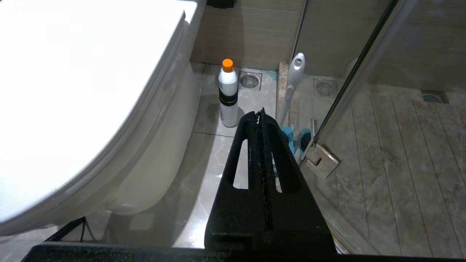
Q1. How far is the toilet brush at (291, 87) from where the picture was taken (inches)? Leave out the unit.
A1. 18.7

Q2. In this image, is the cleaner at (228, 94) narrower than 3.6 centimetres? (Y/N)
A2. N

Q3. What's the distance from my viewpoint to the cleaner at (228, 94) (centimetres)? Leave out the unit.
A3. 74.8

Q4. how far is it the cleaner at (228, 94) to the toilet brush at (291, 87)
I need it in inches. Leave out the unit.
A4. 12.0

